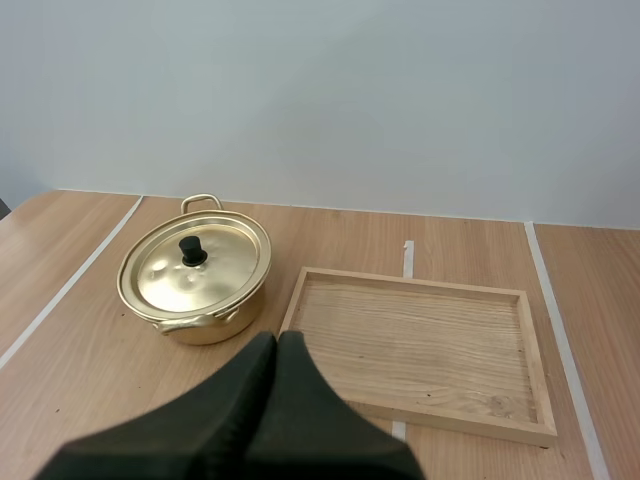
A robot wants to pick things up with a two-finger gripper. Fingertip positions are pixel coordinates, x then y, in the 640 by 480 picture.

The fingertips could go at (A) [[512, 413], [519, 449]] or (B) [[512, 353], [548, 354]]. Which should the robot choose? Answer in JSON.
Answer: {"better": "B", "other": "off_balance"}

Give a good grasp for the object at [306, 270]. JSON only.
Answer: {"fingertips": [[396, 428], [399, 395]]}

